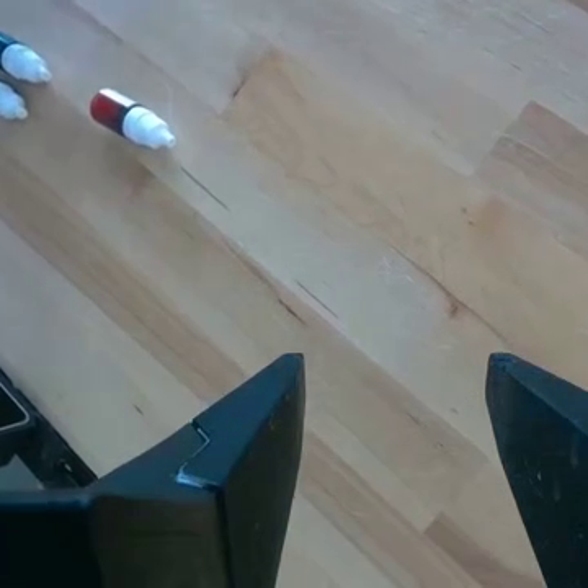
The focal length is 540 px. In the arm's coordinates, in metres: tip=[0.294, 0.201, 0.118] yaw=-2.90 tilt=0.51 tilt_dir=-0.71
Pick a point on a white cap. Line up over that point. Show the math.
White cap: pixel (23, 64)
Going straight down, the gripper lands at: (474, 350)
Error right in the image ≈ -0.240 m
Error up in the image ≈ 0.155 m
Image right, in the arm's axes = (cos(yaw), sin(yaw)) = (cos(-2.90), sin(-2.90)) = (-0.971, -0.239)
Image up, in the arm's axes = (-sin(yaw), cos(yaw)) = (0.239, -0.971)
Move = error right × image right + error up × image up = -0.240 × (-0.971, -0.239) + 0.155 × (0.239, -0.971) = (0.270, -0.093) m
Goal = tip + move = (0.294, 0.201) + (0.270, -0.093) = (0.564, 0.108) m
Distance to move = √(0.270² + (-0.093)²) = 0.286 m
Already lined up (within 0.02 m)? 0.286 ≥ 0.02, so no
